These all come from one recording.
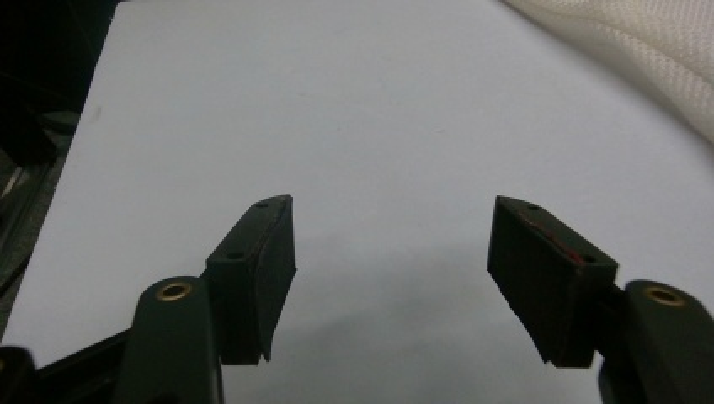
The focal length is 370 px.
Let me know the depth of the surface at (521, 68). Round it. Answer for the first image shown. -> From the lens, the surface at (521, 68) is about 23 centimetres away.
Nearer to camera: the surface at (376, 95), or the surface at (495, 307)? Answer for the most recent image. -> In the depth comparison of the surface at (376, 95) and the surface at (495, 307), the closer one is the surface at (495, 307).
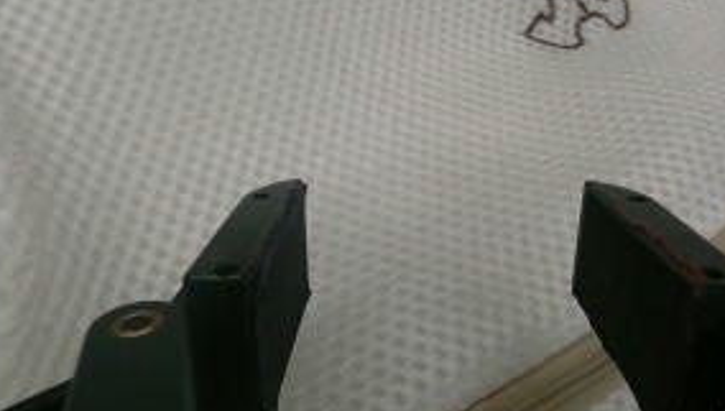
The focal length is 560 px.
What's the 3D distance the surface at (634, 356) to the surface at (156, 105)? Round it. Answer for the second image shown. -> The segment joining the surface at (634, 356) and the surface at (156, 105) has a length of 13 centimetres.
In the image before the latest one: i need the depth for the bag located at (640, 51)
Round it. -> The photo places the bag located at (640, 51) at a depth of 20 centimetres.
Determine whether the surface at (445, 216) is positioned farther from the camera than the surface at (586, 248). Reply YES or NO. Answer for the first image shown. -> YES.
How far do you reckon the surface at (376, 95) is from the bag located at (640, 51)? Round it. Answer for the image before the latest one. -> In the real scene, the surface at (376, 95) and the bag located at (640, 51) are separated by 15 centimetres, point to point.
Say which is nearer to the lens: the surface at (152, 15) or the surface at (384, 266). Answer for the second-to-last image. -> Checking the surface at (152, 15) against the surface at (384, 266), the one with less depth is the surface at (384, 266).
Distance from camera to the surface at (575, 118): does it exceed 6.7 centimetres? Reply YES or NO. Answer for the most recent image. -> YES.
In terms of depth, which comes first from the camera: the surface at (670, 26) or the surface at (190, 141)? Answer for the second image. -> Weighing the surface at (670, 26) against the surface at (190, 141) for camera distance, the nearer is the surface at (190, 141).
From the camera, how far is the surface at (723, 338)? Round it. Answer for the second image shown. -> Measured from the camera, the surface at (723, 338) is 7 centimetres away.
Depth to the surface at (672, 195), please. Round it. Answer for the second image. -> The camera depth at the surface at (672, 195) is 15 centimetres.
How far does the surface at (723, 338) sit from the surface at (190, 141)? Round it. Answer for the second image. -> Taking depth into account, the surface at (190, 141) and the surface at (723, 338) are 13 centimetres apart.
